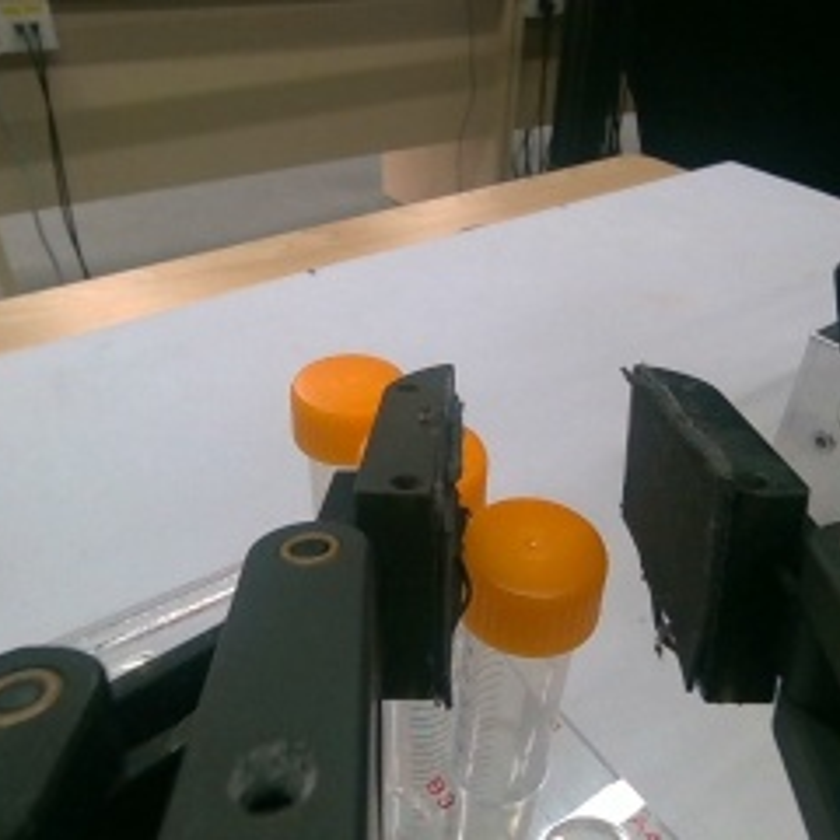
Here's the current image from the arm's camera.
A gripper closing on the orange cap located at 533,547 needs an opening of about 2 cm.
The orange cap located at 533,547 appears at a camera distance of 10 cm.
